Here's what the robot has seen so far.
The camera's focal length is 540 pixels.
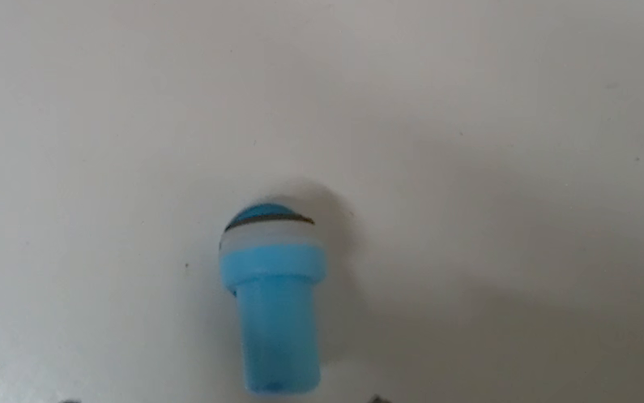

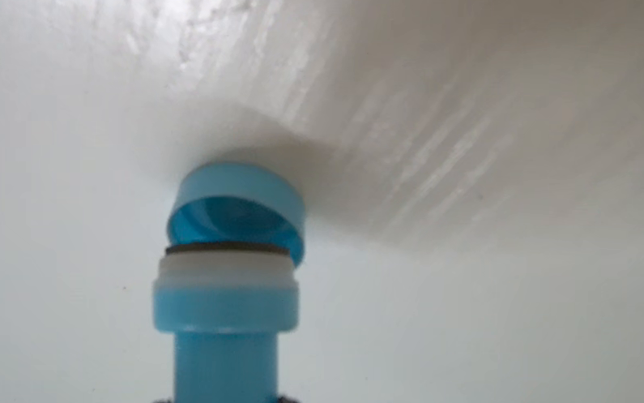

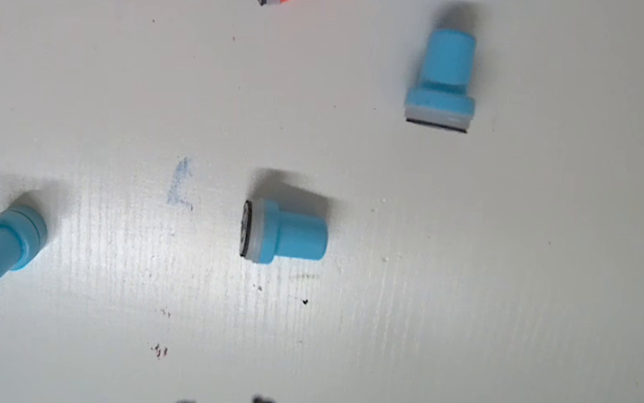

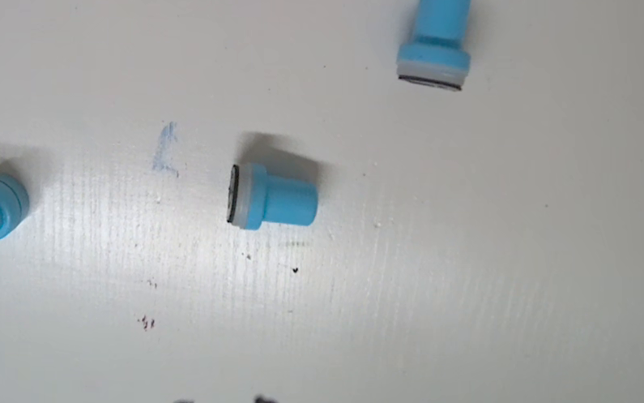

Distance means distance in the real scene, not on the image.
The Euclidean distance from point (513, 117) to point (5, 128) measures 221 millimetres.
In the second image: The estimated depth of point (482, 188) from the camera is 101 millimetres.
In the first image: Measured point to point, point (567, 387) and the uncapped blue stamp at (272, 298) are 82 millimetres apart.
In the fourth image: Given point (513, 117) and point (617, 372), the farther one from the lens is point (617, 372).
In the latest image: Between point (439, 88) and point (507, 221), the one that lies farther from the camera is point (507, 221).
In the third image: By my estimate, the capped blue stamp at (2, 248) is 228 millimetres from the camera.
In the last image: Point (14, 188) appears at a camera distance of 235 millimetres.
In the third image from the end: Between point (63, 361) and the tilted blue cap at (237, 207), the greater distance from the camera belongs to point (63, 361).
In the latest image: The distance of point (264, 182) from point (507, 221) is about 105 millimetres.
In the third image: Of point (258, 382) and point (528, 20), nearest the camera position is point (528, 20).
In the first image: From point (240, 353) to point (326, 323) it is 24 millimetres.
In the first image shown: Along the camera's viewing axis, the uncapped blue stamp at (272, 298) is 134 millimetres out.
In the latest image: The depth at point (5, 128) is 228 millimetres.
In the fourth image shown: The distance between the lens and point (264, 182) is 227 millimetres.
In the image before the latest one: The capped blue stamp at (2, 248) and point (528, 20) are 241 millimetres apart.
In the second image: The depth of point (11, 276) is 125 millimetres.
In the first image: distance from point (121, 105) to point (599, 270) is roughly 140 millimetres
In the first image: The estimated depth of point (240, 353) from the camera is 149 millimetres.
